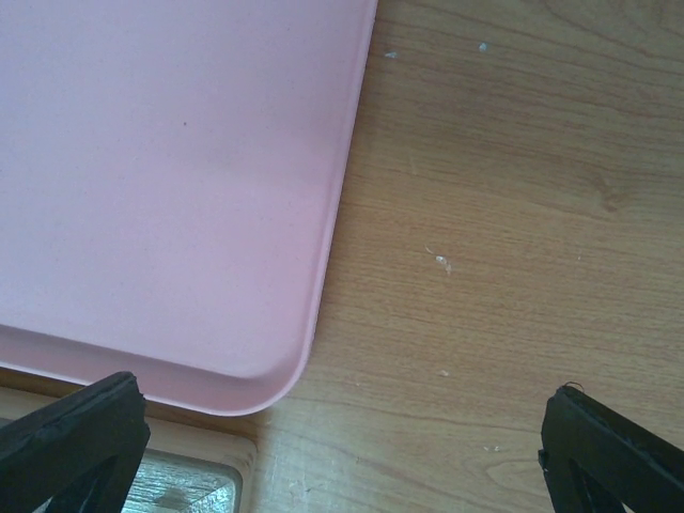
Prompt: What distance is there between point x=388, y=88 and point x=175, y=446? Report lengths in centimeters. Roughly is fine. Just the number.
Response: 17

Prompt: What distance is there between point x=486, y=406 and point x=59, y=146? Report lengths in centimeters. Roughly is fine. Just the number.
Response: 21

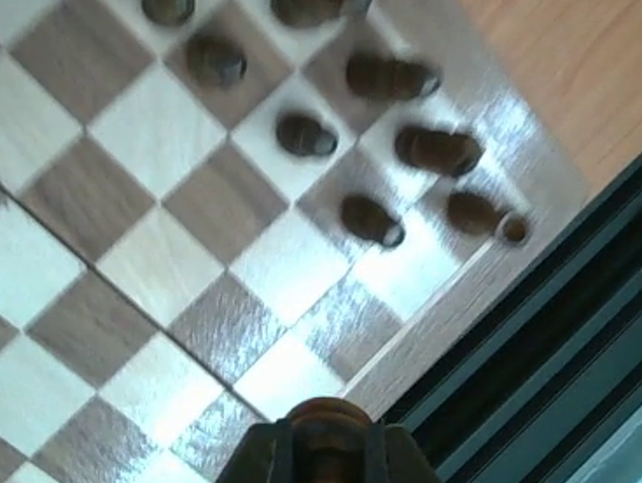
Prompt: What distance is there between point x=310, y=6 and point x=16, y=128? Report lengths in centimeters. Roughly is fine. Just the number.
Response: 9

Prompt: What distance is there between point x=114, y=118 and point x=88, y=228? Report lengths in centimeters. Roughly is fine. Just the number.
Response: 3

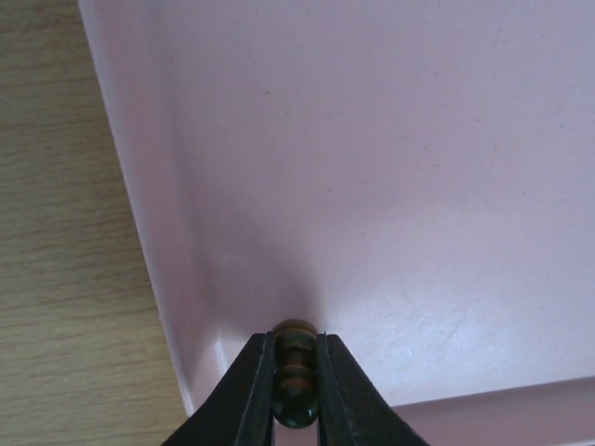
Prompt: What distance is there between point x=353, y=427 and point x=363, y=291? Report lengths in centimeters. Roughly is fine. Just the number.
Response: 5

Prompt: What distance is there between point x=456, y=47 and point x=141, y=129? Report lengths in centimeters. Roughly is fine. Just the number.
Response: 7

